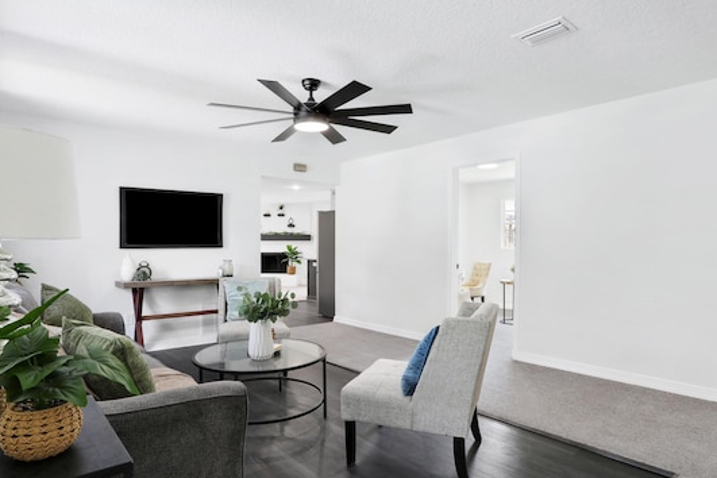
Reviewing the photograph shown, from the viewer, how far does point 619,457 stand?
261 centimetres

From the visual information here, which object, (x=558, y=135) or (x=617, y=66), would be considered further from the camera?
(x=558, y=135)

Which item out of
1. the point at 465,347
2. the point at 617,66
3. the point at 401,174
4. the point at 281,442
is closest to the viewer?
the point at 465,347

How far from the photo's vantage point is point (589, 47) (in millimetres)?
3043

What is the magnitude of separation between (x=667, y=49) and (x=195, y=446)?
3.66 meters

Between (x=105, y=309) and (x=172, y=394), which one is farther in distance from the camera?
(x=105, y=309)

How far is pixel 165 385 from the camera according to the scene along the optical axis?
2.49 m

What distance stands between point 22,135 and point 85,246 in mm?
4247

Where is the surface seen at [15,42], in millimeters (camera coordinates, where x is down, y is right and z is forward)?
(-1277, -2235, 2932)

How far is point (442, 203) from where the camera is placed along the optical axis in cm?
557

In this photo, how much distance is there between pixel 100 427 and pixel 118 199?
14.3ft

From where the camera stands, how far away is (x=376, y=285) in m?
6.36

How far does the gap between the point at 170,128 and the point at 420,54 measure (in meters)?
3.16

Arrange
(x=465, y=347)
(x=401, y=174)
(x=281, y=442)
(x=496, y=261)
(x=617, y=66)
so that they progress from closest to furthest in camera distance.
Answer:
(x=465, y=347) → (x=281, y=442) → (x=617, y=66) → (x=401, y=174) → (x=496, y=261)

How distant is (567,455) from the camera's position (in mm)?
2637

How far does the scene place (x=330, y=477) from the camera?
237 centimetres

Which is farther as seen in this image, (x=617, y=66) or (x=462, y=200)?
(x=462, y=200)

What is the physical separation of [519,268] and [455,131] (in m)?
1.68

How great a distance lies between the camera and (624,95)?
398cm

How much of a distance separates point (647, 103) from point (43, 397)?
15.2 feet

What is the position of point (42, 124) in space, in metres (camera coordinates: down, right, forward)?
(-1.17, -3.24, 4.59)

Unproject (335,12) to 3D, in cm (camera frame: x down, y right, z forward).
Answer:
(-128, -13, 258)

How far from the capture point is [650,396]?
3680 mm
